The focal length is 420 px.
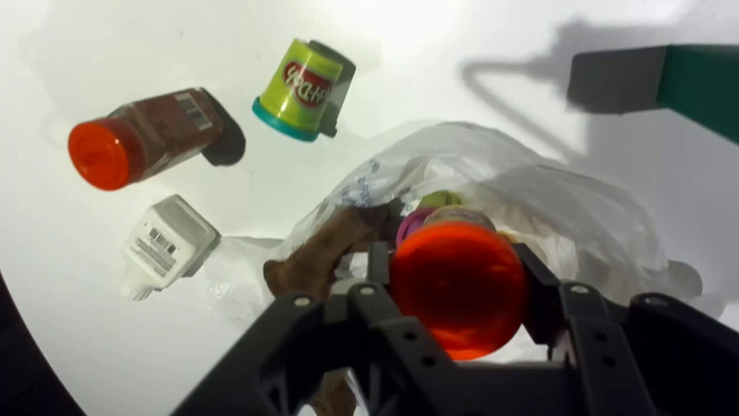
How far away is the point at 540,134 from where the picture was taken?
293 millimetres

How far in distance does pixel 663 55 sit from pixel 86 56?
1.411 ft

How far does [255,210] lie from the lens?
378 millimetres

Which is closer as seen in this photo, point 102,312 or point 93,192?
point 93,192

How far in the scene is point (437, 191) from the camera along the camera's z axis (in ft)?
1.03

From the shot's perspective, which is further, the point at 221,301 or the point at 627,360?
the point at 221,301

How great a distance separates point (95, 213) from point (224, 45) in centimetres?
23.8

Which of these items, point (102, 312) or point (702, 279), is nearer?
point (702, 279)

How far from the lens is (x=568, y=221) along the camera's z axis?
253 millimetres

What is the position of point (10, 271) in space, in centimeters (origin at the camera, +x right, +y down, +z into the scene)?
(-43.0, 7.2, 50.4)

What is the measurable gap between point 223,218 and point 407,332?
328 mm

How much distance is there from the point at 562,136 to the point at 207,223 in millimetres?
309

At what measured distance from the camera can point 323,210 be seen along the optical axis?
12.32 inches

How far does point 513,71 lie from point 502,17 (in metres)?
0.04

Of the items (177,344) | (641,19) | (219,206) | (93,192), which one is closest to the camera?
(641,19)

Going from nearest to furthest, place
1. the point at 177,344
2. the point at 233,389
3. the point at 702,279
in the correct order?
the point at 233,389 → the point at 702,279 → the point at 177,344

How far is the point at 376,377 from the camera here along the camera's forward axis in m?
0.10

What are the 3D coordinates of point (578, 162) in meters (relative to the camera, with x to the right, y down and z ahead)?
(0.144, -0.034, 0.295)

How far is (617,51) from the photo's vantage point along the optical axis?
10.31 inches

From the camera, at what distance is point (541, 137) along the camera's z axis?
29.4 centimetres

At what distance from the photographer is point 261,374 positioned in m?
0.09

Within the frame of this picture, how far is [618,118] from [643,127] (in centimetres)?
1.7

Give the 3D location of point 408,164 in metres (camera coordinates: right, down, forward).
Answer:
(0.023, -0.030, 0.270)
